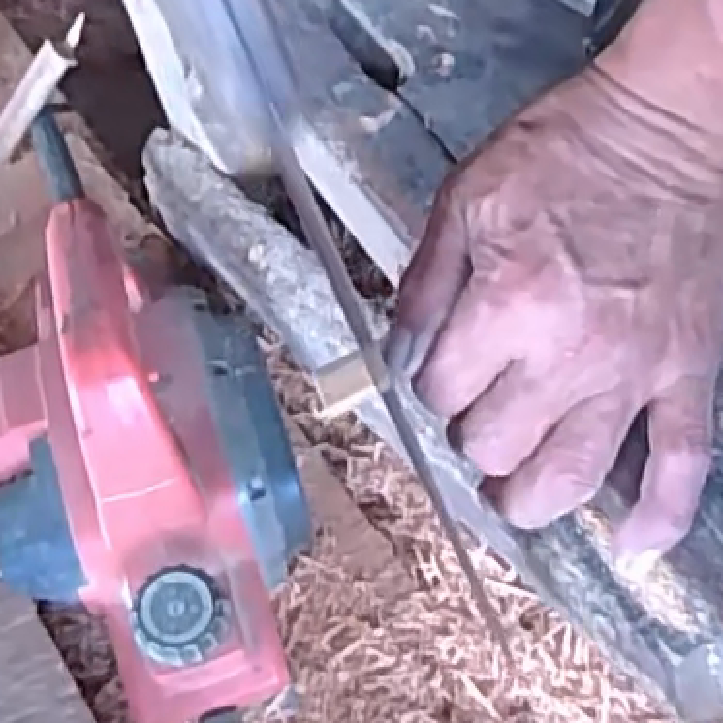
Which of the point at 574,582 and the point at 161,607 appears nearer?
the point at 574,582

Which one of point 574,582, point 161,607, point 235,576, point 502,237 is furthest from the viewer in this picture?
point 235,576

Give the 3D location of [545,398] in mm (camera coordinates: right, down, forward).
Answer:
(53, 11, 309)

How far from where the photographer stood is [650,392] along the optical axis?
0.32 meters

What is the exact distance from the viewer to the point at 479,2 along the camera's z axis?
1.300ft

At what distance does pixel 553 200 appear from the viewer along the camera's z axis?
30.6 cm

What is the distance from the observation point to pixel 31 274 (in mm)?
641

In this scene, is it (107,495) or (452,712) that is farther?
(452,712)

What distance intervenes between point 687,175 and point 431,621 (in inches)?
12.29

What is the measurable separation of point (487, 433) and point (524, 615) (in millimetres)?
245

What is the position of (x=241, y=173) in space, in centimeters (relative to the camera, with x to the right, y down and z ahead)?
(-5.7, -9.0, 52.1)

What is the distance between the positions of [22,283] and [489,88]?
357mm

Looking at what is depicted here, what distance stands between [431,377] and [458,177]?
60 millimetres

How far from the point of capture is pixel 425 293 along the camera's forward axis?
32.2cm

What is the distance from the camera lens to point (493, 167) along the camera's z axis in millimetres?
315

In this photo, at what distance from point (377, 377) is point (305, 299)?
0.14m

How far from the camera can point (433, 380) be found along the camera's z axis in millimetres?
320

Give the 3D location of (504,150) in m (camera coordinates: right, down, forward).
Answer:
(0.041, -0.061, 0.315)

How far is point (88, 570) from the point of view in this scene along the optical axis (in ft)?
1.64

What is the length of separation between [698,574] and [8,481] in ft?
1.12

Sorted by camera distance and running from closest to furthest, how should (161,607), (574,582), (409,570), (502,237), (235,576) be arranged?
(502,237), (574,582), (161,607), (235,576), (409,570)

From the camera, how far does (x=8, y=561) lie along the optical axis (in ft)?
1.61

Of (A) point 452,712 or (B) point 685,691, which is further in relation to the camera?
(A) point 452,712
